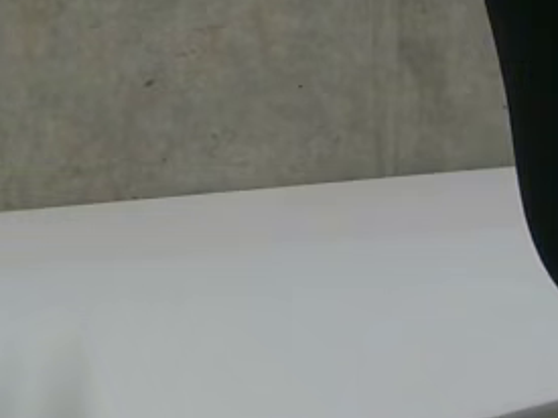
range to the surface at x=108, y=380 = 37.8 centimeters
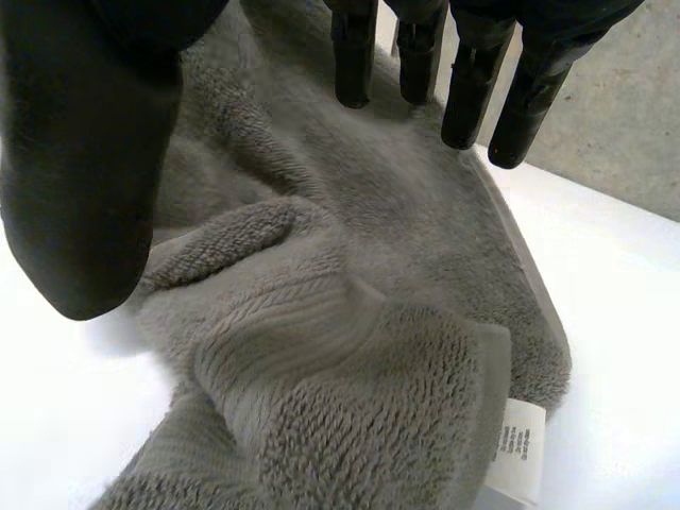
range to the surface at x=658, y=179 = 49.7 centimeters
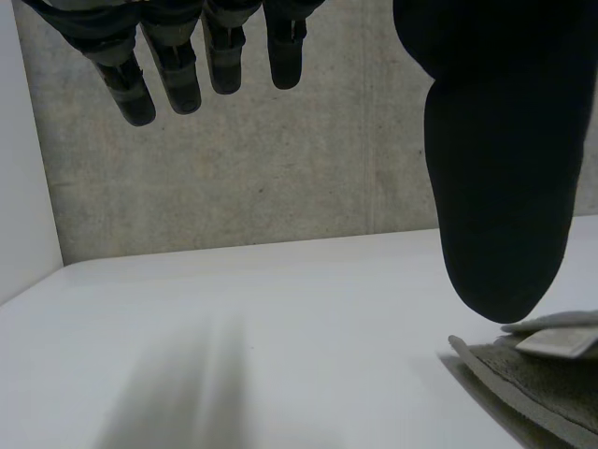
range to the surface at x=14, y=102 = 54.1 centimeters
